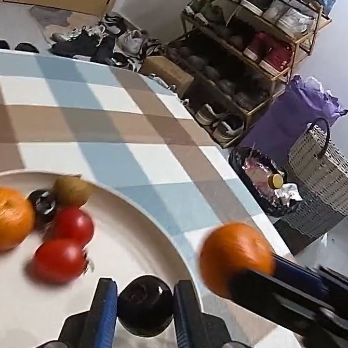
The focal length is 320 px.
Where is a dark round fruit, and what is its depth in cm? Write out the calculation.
Position in the image: (145, 305)
Edge pixels: (125, 328), (168, 285)
Apparent span = sqrt((168 - 125)^2 + (328 - 285)^2) = 61 px
Real span ≈ 2.5 cm
Distance from the camera = focal length * real span / apparent span = 320 * 2.5 / 61 = 13.1 cm
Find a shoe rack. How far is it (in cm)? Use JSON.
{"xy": [258, 36], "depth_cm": 152.7}
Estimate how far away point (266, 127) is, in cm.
153.7
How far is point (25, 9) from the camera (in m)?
1.963
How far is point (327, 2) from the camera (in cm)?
123.9
